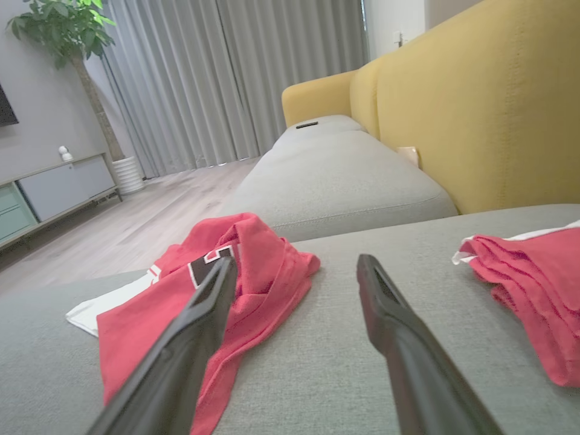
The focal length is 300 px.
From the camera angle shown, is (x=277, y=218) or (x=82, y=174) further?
(x=82, y=174)

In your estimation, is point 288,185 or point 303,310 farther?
point 288,185

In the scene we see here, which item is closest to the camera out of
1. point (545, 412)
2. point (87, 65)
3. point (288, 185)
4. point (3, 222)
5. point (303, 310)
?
point (545, 412)

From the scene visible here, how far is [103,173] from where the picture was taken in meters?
2.81

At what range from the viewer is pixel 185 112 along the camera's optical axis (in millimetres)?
3705

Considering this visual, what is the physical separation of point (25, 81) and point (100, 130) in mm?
823

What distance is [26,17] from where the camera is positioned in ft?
8.35

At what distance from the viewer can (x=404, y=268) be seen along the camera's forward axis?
1.004ft

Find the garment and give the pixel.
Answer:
[244, 272]

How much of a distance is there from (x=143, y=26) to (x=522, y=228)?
13.621ft

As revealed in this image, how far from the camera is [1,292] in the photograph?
148.9 cm

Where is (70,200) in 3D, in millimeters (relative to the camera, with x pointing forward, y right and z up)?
(2381, -1754, 132)

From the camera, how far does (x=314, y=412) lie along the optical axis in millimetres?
181

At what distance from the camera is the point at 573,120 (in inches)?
17.73

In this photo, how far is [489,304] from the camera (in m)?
0.23

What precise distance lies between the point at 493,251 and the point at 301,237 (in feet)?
1.33

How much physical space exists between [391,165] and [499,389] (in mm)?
683

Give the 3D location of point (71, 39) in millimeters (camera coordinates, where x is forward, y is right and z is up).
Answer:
(2855, -2046, 1669)
